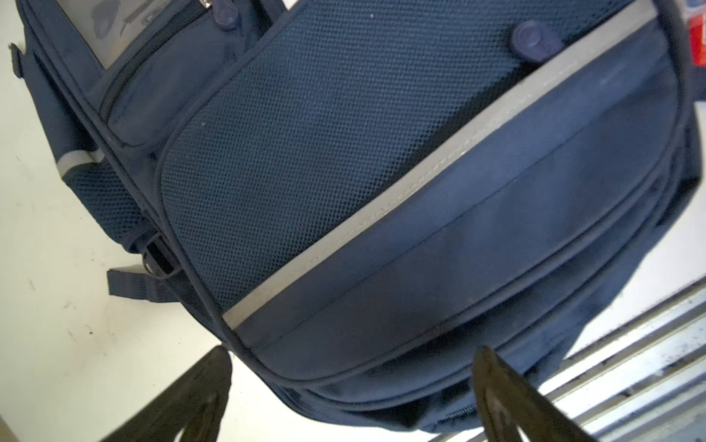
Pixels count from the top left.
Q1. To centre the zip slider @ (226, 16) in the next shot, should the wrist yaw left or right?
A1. left

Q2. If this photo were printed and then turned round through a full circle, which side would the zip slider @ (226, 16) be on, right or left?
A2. left

